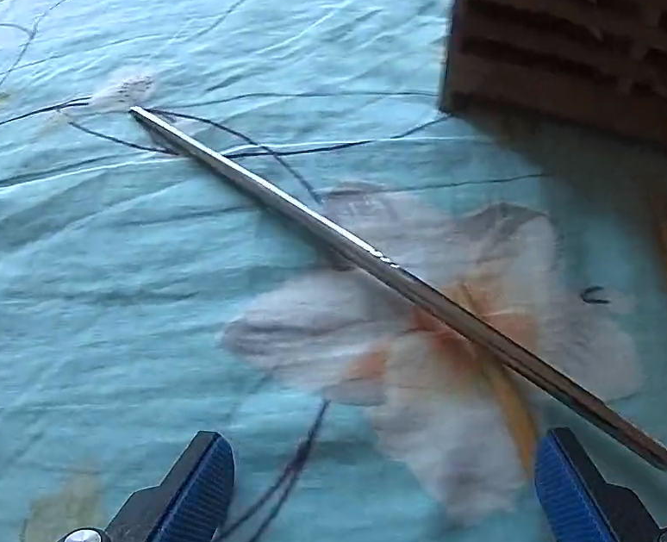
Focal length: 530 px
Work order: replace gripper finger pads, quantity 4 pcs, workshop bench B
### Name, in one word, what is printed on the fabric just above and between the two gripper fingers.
Flower

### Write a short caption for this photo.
Shiny rod on floral cloth

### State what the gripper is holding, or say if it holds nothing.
Nothing

### What's the straight distance from the slatted wooden utensil holder at (645, 10) over to the point at (414, 471)? Give it in inches.
about 6.4 inches

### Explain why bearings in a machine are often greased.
Grease reduces friction and wear between the moving parts.

### In this image, is the slatted wooden utensil holder at (645, 10) over 2 inches away from the camera? Answer yes or no.
yes

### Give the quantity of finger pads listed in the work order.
4 pcs

